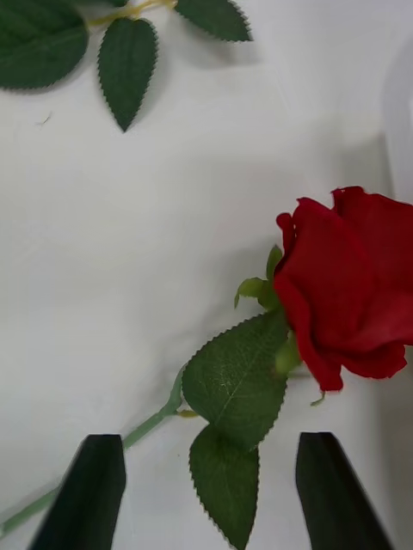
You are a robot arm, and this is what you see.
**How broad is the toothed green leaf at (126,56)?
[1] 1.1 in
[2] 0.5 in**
1

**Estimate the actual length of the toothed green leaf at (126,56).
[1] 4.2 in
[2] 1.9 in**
2

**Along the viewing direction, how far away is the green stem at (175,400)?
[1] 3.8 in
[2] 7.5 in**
2

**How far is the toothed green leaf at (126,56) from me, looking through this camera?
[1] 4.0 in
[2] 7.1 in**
2

